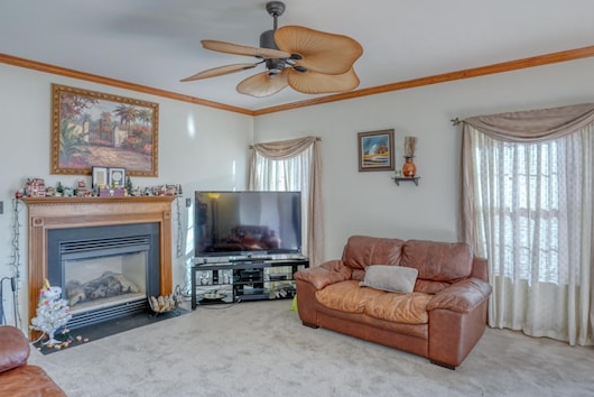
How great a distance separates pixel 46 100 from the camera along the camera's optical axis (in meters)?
3.71

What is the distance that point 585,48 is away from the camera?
3.11 m

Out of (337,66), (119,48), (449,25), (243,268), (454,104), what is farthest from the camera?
(243,268)

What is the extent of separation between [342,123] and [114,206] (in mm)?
2975

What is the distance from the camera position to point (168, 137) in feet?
15.5

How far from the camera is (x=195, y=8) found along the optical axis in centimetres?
252

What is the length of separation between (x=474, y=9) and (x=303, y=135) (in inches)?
118

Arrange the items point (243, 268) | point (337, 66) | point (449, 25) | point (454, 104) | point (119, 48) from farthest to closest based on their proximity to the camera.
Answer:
point (243, 268)
point (454, 104)
point (119, 48)
point (449, 25)
point (337, 66)

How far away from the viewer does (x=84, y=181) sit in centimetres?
399

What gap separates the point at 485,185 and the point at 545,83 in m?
1.10

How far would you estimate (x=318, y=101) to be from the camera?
16.3ft

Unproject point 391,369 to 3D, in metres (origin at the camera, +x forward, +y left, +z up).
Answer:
(2.86, -0.75, -1.35)

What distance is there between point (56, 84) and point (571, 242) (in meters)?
5.27

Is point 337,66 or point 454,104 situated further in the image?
point 454,104

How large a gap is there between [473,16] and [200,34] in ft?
6.97

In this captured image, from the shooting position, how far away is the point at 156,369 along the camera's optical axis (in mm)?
2924

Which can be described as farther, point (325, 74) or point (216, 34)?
point (216, 34)

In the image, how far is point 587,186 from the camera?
10.4 ft

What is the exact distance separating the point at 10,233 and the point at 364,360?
11.4 feet

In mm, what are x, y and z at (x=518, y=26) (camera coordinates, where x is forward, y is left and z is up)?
(2751, -1743, 1354)

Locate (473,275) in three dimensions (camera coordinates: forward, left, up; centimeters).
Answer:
(346, -172, -74)

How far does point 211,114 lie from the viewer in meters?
5.24

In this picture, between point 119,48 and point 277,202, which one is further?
point 277,202
